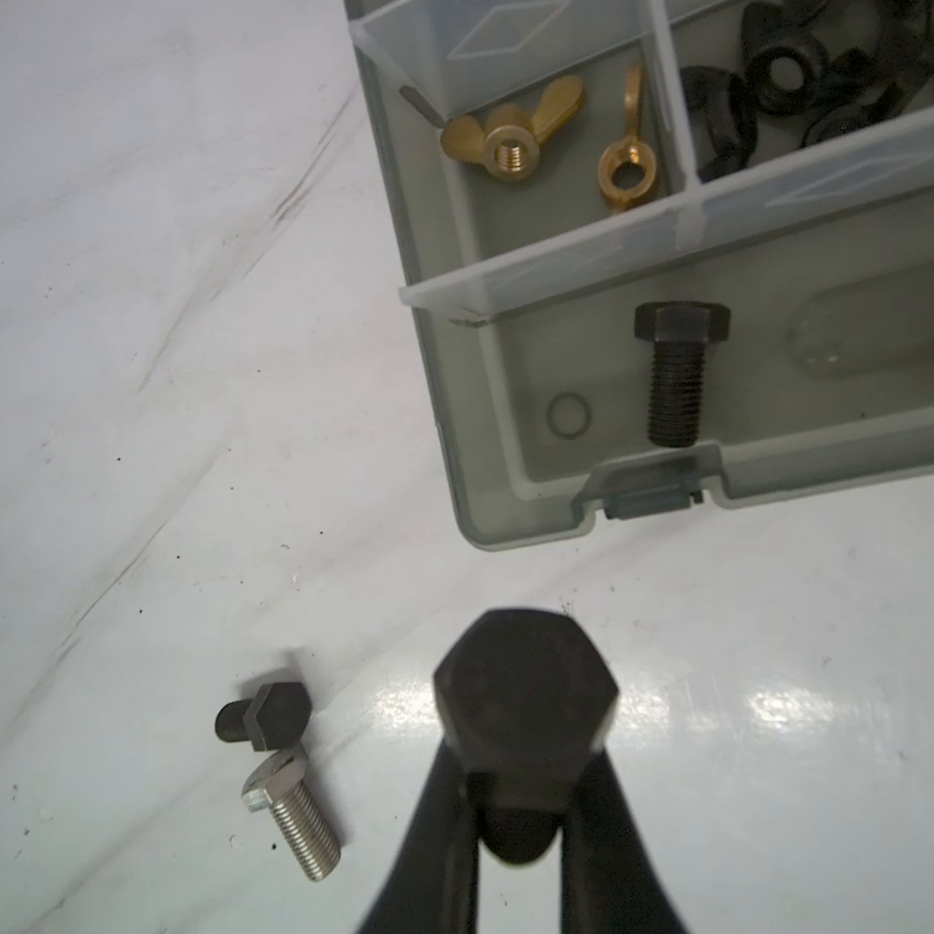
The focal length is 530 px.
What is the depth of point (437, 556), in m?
0.21
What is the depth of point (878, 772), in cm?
16.8
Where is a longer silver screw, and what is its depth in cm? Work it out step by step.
Position in the image: (275, 791)
Endpoints: (267, 759), (313, 880)
Span in the image = √((313 − 267)² + (880 − 759)²) = 129 px
True span ≈ 5.2 cm
Distance = focal length × true span / span in the image = 530 × 5.2 / 129 = 21.4 cm
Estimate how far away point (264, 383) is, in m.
0.22
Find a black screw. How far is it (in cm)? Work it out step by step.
Position in the image: (678, 326)
Endpoints: (682, 301), (682, 447)
Span in the image = 447 − 301 = 146 px
True span ≈ 4.0 cm
Distance = focal length × true span / span in the image = 530 × 4.0 / 146 = 14.5 cm
